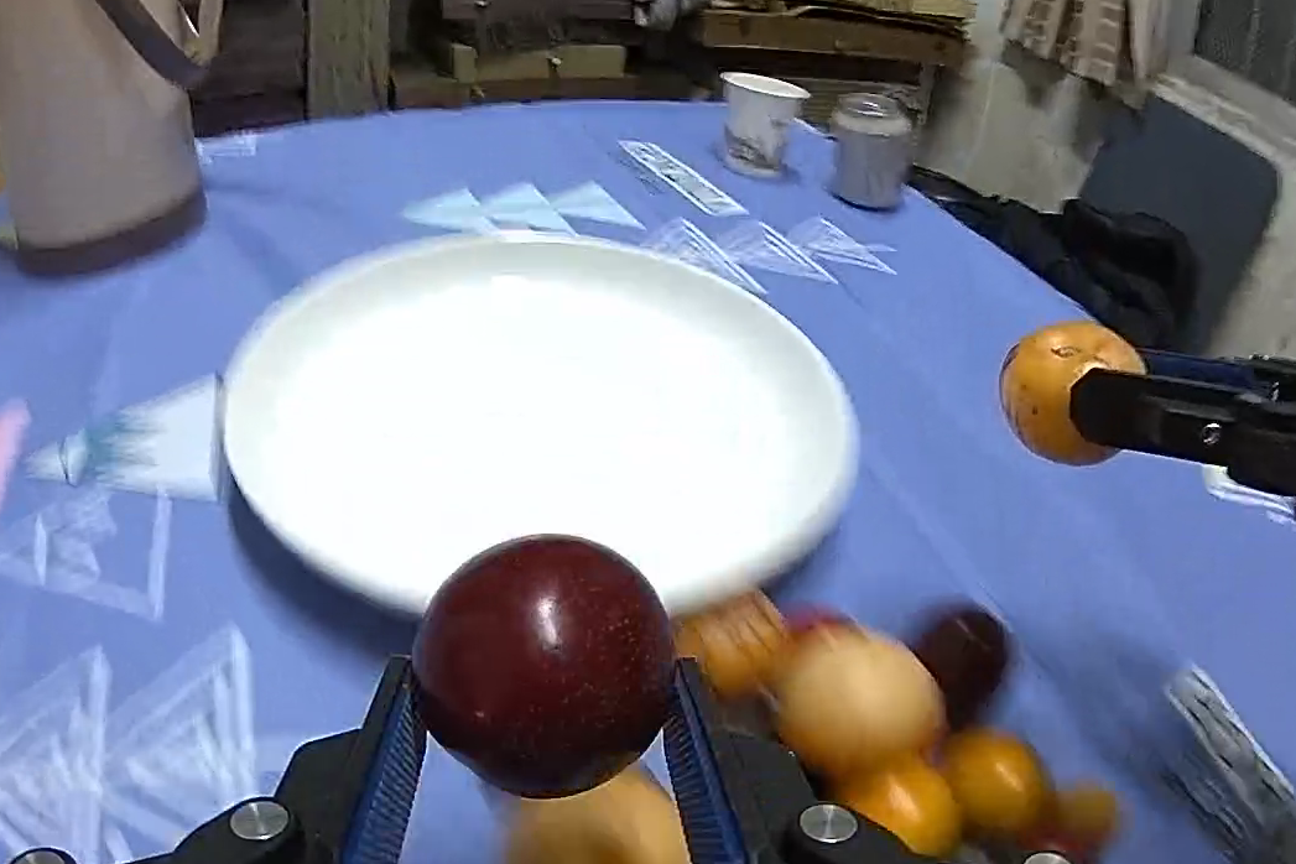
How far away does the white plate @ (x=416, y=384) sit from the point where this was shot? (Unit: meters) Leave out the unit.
0.346
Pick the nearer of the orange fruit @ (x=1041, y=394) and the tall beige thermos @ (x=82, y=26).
orange fruit
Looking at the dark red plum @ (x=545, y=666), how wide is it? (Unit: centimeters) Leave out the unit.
3.8
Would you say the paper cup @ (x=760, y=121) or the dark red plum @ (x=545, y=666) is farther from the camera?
paper cup
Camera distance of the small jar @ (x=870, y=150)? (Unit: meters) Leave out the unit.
0.543
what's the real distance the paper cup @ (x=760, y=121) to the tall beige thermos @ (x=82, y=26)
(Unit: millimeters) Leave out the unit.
529
